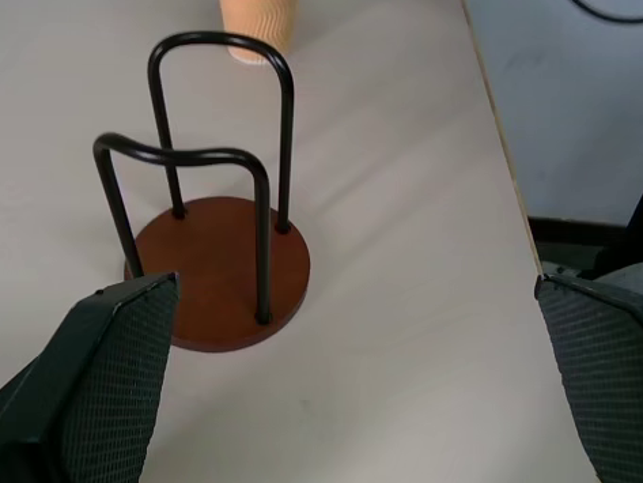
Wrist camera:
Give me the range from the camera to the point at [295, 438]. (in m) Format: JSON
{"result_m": 0.253}
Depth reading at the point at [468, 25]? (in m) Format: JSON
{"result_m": 0.508}
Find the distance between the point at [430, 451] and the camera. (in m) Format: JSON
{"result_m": 0.255}
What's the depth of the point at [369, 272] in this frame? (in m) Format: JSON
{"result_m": 0.316}
